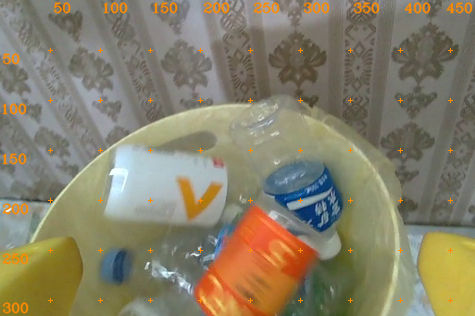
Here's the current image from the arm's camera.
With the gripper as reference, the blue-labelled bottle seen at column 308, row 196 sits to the right.
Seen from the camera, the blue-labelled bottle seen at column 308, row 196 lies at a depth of 29.2 centimeters.
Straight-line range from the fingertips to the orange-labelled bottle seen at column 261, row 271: 13.9 centimeters.
